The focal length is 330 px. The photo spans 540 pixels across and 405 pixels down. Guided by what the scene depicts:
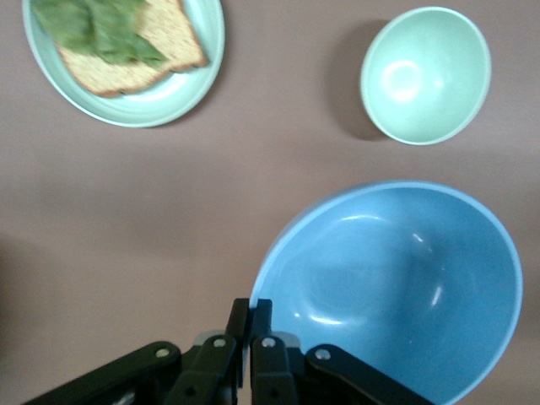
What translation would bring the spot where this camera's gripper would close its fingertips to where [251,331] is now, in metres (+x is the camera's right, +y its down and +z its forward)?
(0.001, -0.010, -0.027)

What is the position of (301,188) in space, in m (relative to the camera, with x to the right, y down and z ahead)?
(0.037, -0.022, 0.415)

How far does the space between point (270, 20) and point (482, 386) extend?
2.008 feet

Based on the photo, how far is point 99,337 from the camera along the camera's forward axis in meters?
0.455

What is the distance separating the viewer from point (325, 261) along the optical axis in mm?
191

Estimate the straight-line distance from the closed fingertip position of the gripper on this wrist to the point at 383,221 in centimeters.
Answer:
9.2

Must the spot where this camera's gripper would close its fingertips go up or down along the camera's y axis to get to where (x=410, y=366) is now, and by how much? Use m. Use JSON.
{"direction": "down", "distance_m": 0.029}

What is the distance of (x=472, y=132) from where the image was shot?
408mm

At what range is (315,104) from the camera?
38.9 centimetres

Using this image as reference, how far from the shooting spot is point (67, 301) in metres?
0.439

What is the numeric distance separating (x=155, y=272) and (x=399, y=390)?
393mm

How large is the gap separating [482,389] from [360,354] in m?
0.469

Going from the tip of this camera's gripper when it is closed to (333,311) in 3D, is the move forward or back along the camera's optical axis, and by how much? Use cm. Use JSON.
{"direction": "forward", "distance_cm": 3.5}

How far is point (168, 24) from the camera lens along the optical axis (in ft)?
1.105

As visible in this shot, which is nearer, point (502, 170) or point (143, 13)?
point (143, 13)

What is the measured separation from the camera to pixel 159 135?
1.275 ft

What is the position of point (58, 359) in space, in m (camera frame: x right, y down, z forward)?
(-0.305, 0.218, 0.462)

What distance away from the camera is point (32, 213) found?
405mm

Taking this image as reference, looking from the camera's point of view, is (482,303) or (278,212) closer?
(482,303)

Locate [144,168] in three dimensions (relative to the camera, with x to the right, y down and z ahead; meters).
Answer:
(-0.156, -0.046, 0.398)

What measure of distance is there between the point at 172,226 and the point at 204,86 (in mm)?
177

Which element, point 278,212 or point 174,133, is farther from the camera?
point 278,212

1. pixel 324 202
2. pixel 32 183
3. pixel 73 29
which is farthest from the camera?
pixel 32 183

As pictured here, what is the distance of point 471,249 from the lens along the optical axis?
6.48 inches

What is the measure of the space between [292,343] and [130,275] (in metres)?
0.366

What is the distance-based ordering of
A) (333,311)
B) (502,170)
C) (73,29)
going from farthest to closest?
(502,170) → (73,29) → (333,311)

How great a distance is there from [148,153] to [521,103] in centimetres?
46.3
